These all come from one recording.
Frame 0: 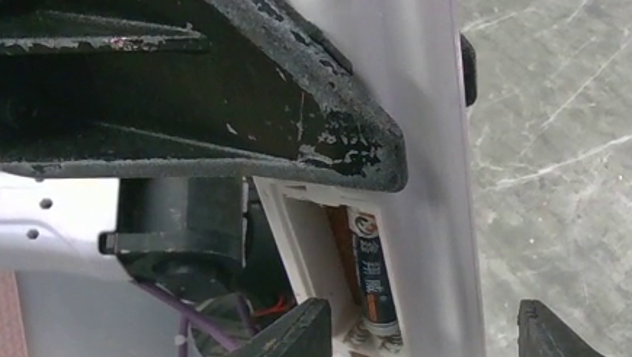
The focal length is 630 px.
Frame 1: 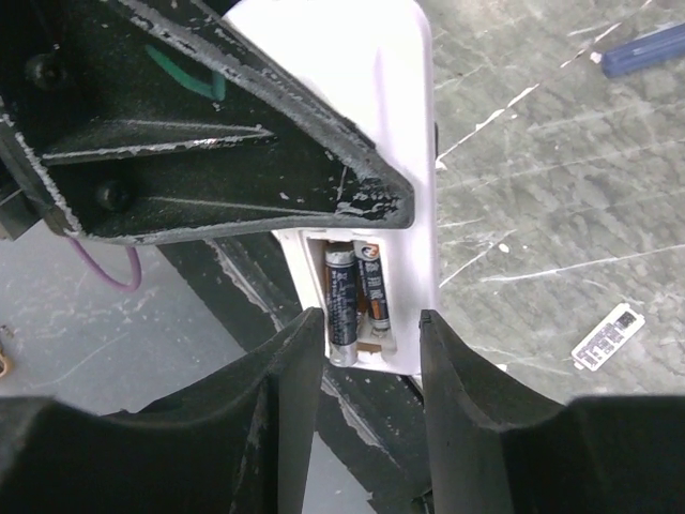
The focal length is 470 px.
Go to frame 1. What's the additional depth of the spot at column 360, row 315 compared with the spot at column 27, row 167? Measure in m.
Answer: 0.052 meters
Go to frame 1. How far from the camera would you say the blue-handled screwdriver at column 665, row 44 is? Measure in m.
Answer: 0.258 meters
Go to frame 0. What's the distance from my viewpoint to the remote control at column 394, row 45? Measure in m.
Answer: 0.100 meters
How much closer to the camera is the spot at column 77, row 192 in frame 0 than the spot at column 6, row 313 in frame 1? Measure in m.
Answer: 0.169 meters
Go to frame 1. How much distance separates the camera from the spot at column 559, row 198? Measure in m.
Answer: 0.319 meters
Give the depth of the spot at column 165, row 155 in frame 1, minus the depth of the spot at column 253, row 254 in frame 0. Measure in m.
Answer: -0.326 meters
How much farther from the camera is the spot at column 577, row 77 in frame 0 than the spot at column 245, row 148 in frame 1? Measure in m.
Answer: 0.299 meters
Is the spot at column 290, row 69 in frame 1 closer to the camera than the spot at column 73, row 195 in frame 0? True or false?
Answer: true
